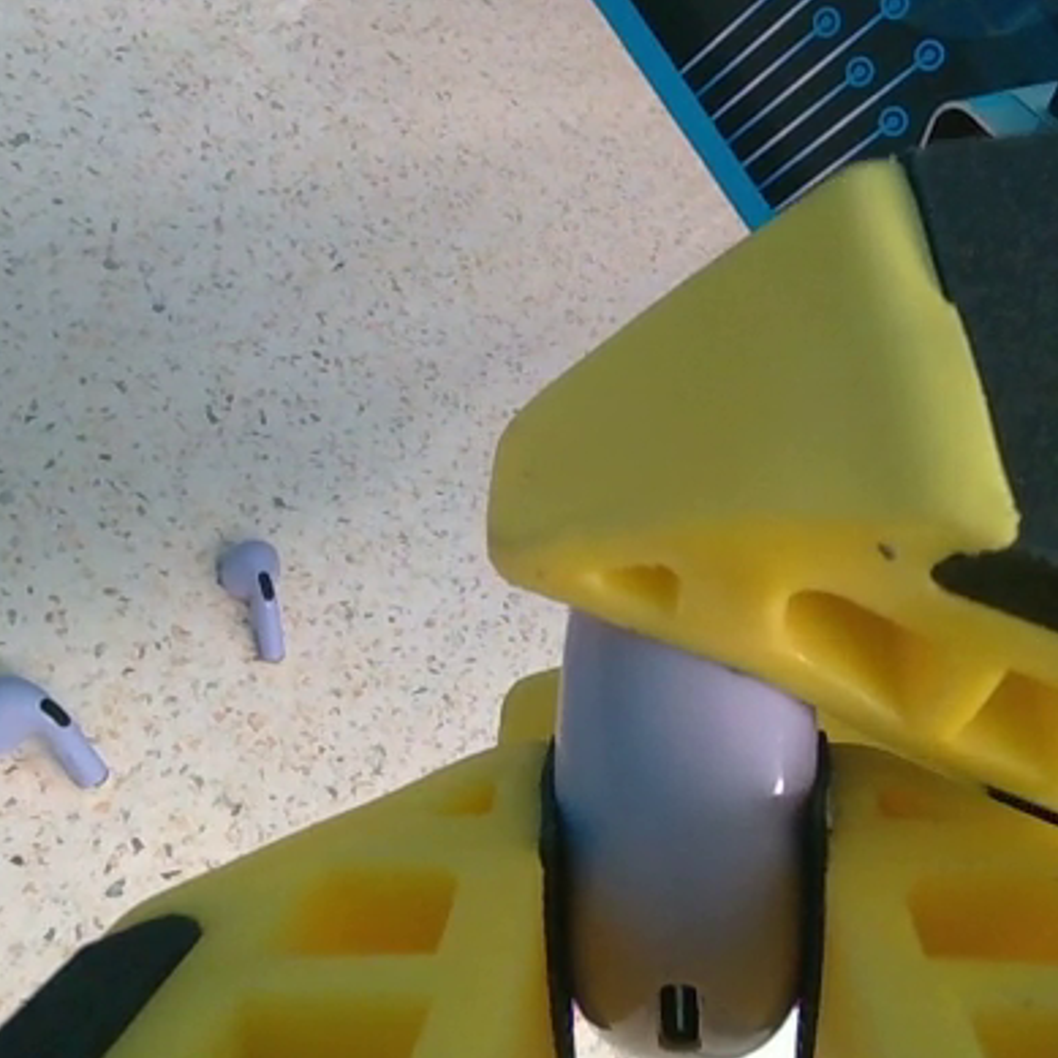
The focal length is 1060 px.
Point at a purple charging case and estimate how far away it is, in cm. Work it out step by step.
Location: (686, 762)
Endpoints: (565, 831), (798, 854)
Size in pixels = sqrt((798 - 565)^2 + (854 - 831)^2) = 234 px
Physical size: about 1.6 cm
Depth = focal length * physical size / size in pixels = 1060 * 1.6 / 234 = 7.2 cm
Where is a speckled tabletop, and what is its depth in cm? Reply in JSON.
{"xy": [99, 235], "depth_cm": 30.7}
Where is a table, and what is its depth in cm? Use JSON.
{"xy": [129, 178], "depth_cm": 32.5}
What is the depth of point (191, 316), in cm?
31.7
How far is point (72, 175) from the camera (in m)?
0.310
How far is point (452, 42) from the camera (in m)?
0.498
